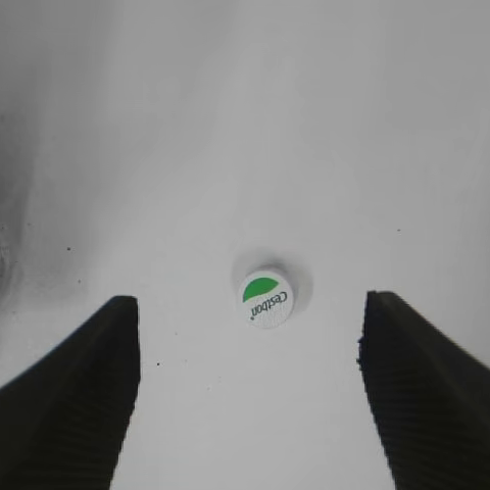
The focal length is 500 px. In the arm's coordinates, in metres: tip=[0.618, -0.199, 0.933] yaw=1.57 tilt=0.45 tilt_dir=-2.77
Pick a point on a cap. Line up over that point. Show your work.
Cap: pixel (264, 296)
Going straight down, the gripper lands at: (295, 267)
Gap right in the image ≈ -0.016 m
Gap up in the image ≈ -0.015 m
Image right, in the arm's axes = (cos(yaw), sin(yaw)) = (cos(1.57), sin(1.57)) = (0.001, 1.000)
Image up, in the arm's axes = (-sin(yaw), cos(yaw)) = (-1.000, 0.001)
Move = gap right × image right + gap up × image up = -0.016 × (0.001, 1.000) + (-0.015) × (-1.000, 0.001) = (0.015, -0.016) m
Goal = tip + move = (0.618, -0.199) + (0.015, -0.016) = (0.633, -0.215) m
Length of the move = √(0.015² + (-0.016)²) = 0.022 m
Lined up already (within 0.02 m)? 0.022 ≥ 0.02, so no
